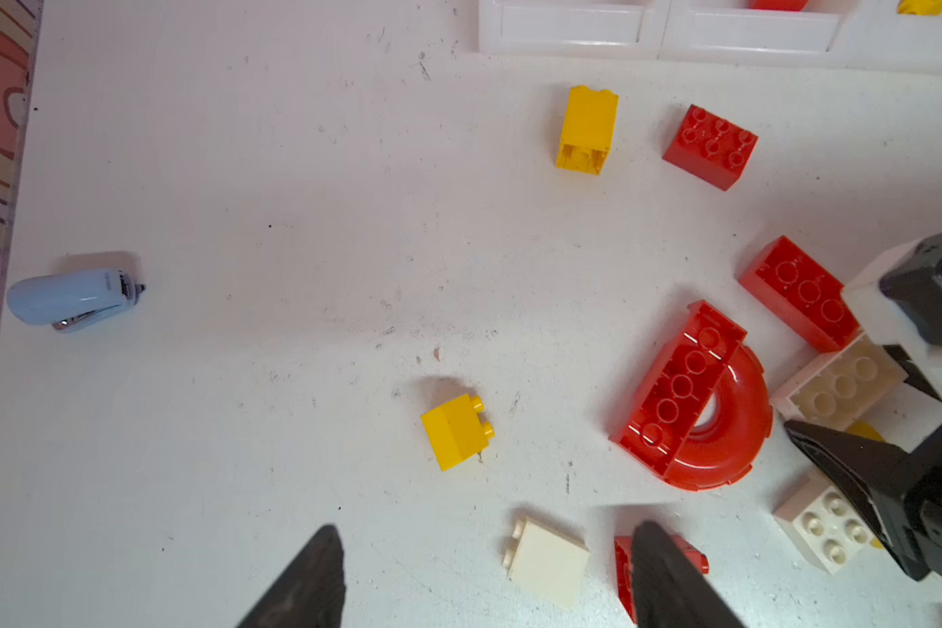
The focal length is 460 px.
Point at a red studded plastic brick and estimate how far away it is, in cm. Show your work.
Location: (710, 149)
Opposite edges: (678, 131), (744, 165)
Size in the image = √((744 - 678)² + (165 - 131)²) = 74 px
Physical size ≈ 4.6 cm
Distance = focal length × physical size / size in the image = 460 × 4.6 / 74 = 28.6 cm
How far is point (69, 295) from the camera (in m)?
0.281
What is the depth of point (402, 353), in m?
0.298
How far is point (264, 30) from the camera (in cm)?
35.4
